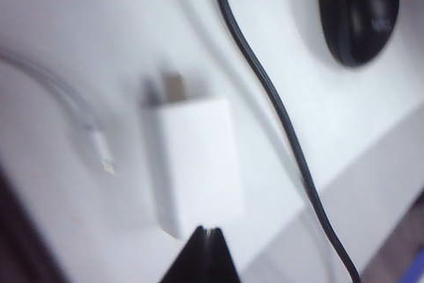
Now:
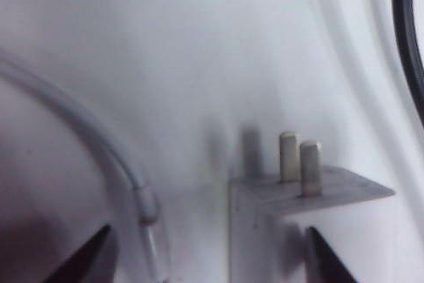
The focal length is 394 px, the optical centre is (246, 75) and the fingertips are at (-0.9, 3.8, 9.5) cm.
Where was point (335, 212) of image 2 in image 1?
[194, 107]
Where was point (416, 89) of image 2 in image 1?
[238, 40]
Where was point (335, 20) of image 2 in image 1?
[188, 9]
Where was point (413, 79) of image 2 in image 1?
[234, 35]
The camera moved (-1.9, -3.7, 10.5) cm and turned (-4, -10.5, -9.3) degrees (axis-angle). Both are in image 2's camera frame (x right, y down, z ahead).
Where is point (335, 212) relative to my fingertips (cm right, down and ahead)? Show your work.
Match in image 1: (194, 107)
Lens distortion: small
Without the rotation = (194, 107) rotated by (4, 10.5, 9.3) degrees = (264, 76)
Shift in y = 76 - 212 = -136 px
Pixels from centre = 76 - 75 = 1 px
Depth = (focal length * move down - pixels from centre * move ahead) / shift = (394 * (-3.7) - 1 * 10.5) / (-136) = (-1457.8 - 10.5) / (-136) = -1468.3 / (-136) = 10.8 cm
Right of the camera = (x - centre x) * depth / focal length = (335 - 246) * 10.8 / 394 = 2.4 cm
Down from the camera = (y - centre y) * depth / focal length = (212 - 75) * 10.8 / 394 = 3.8 cm
From the fingertips = (right, down, depth) - fingertips = (2.4, 3.8, 10.8) - (-0.9, 3.8, 9.5) = (3.3, 0.0, 1.3) cm
Between the fingers? maybe
